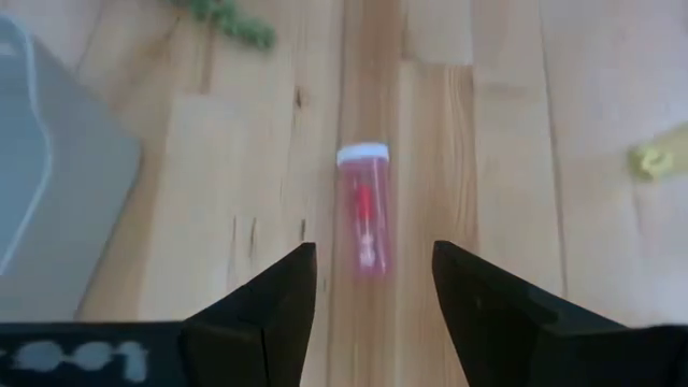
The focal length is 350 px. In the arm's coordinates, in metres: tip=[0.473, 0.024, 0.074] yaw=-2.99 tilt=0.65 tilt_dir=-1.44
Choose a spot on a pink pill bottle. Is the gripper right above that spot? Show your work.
Pink pill bottle: pixel (366, 216)
Where the gripper would land: (365, 277)
Gap right in the image ≈ 0.001 m
Gap up in the image ≈ 0.032 m
Image right, in the arm's axes = (cos(yaw), sin(yaw)) = (cos(-2.99), sin(-2.99)) = (-0.989, -0.151)
Image up, in the arm's axes = (-sin(yaw), cos(yaw)) = (0.151, -0.989)
Move = gap right × image right + gap up × image up = 0.001 × (-0.989, -0.151) + 0.032 × (0.151, -0.989) = (0.004, -0.032) m
Target = tip + move = (0.473, 0.024) + (0.004, -0.032) = (0.477, -0.008) m
Length of the move = √(0.004² + (-0.032)²) = 0.032 m
Lined up (within 0.02 m)? 0.032 ≥ 0.02, so no
